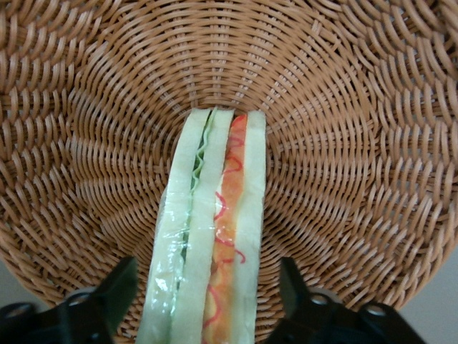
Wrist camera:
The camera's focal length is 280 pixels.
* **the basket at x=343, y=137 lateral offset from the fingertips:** right 8.7 cm
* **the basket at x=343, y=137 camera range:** 18.4 cm
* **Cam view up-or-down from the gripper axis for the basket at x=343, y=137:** up
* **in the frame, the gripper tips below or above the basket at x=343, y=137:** below
